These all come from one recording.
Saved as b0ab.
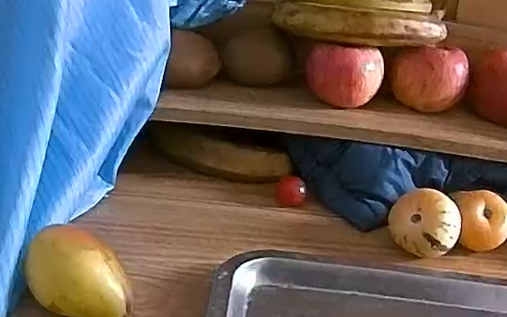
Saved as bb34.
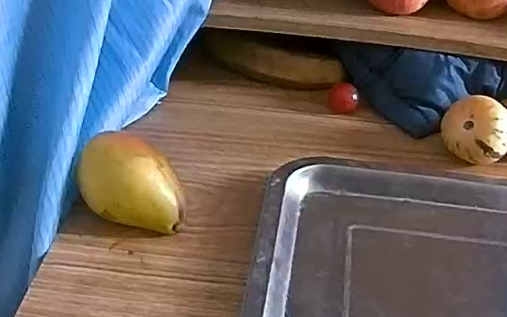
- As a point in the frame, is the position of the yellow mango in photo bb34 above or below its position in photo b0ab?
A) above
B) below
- A
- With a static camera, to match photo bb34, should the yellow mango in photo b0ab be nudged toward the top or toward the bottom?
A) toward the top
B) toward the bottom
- A
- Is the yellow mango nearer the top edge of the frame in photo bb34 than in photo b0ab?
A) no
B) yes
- B
